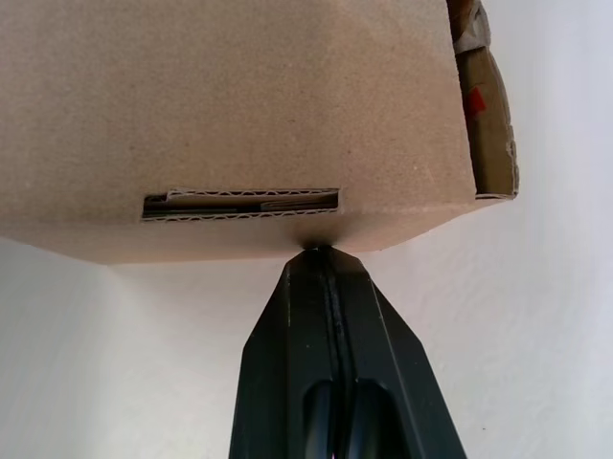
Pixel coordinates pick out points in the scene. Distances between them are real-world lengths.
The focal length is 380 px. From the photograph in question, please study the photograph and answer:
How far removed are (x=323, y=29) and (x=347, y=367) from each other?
57 millimetres

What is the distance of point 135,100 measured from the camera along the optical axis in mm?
60

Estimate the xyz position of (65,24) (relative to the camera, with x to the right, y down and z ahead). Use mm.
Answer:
(-37, -33, 61)

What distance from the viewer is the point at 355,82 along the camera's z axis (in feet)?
0.218

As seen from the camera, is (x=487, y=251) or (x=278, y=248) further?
(x=487, y=251)

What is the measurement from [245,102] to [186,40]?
1.4 centimetres

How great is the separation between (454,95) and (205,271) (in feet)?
0.265

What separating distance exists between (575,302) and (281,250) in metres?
0.115

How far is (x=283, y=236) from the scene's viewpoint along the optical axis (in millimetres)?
82

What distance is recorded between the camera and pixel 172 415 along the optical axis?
0.108 meters

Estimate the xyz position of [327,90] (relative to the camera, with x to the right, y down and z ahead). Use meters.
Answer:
(0.005, -0.024, 0.065)

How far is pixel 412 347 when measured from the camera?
62 millimetres

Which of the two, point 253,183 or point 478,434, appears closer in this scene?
point 253,183

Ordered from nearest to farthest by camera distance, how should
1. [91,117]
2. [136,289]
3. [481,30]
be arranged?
[91,117] → [481,30] → [136,289]

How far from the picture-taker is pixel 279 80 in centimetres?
6.4

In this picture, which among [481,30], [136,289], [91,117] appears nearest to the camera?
[91,117]

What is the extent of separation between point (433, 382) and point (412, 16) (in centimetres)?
6.8

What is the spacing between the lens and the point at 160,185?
58 millimetres

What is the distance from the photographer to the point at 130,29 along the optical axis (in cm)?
6.1

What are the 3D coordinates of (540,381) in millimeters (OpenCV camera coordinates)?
(84, 53, 128)

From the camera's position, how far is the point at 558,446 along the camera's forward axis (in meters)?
0.125
